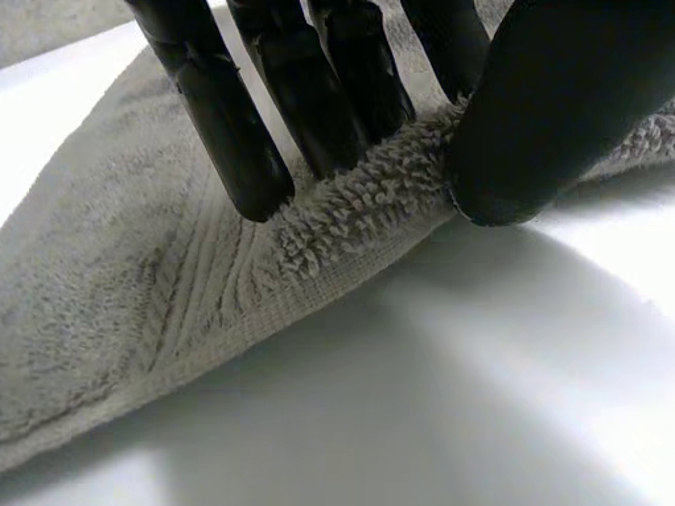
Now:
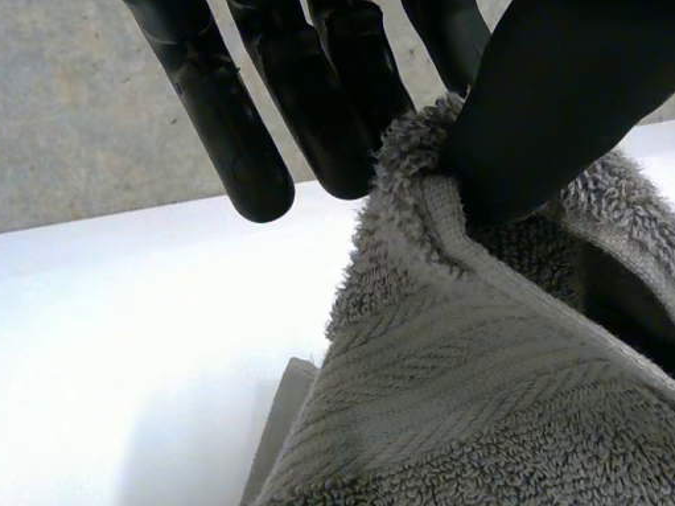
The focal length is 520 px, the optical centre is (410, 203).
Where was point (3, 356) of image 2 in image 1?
out of view
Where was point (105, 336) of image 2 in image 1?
out of view
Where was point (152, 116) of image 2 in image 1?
out of view
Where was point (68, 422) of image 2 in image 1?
out of view
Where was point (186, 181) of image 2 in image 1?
out of view
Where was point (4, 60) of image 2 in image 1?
out of view
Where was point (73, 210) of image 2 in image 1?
out of view
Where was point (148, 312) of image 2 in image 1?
out of view
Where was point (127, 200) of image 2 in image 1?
out of view
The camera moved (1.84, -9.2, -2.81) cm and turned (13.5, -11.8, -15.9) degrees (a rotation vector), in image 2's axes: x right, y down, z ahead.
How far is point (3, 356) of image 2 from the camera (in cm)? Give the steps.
In image 1: out of view, so can't triangulate
Estimated depth ≈ 34.0 cm
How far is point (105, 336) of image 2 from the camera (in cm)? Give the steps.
In image 1: out of view, so can't triangulate
Estimated depth ≈ 35.4 cm
